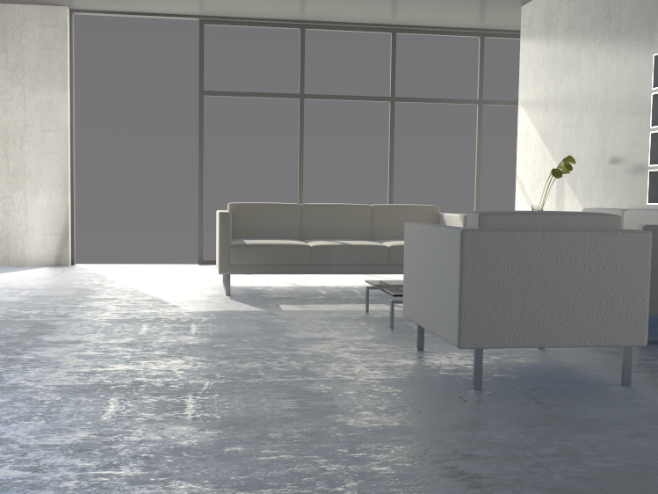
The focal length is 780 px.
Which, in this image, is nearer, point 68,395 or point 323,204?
point 68,395

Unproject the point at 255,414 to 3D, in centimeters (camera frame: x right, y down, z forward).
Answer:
(-24, 54, 251)

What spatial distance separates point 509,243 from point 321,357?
1025mm

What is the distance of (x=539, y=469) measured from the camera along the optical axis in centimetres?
204

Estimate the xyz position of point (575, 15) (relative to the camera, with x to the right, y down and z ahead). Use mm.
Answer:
(1962, -1840, 6246)

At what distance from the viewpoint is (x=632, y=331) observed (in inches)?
116

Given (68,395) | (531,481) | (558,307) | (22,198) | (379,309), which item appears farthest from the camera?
(22,198)

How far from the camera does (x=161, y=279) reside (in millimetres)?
6538

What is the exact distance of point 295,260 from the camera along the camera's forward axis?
555 cm

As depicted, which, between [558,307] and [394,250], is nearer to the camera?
[558,307]

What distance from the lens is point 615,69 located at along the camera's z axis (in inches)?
222

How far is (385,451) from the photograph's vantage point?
7.10ft

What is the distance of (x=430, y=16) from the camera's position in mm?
7704

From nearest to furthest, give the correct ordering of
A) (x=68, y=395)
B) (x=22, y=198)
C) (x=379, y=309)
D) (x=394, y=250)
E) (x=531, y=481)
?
(x=531, y=481) → (x=68, y=395) → (x=379, y=309) → (x=394, y=250) → (x=22, y=198)

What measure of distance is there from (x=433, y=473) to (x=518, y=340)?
3.33 feet

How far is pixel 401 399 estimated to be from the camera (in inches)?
107

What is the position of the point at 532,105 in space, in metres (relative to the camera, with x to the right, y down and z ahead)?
(1.83, -1.26, 7.04)

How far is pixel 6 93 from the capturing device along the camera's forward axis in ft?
24.3

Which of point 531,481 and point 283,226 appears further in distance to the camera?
point 283,226

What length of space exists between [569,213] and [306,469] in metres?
1.54

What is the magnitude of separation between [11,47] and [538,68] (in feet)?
16.1

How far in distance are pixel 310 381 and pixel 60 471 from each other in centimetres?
119

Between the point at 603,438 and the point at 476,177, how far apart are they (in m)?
6.25
